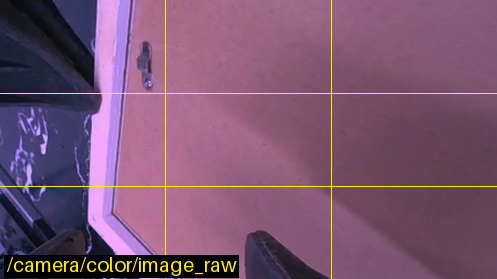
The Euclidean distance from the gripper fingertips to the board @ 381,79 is 8.4 centimeters.
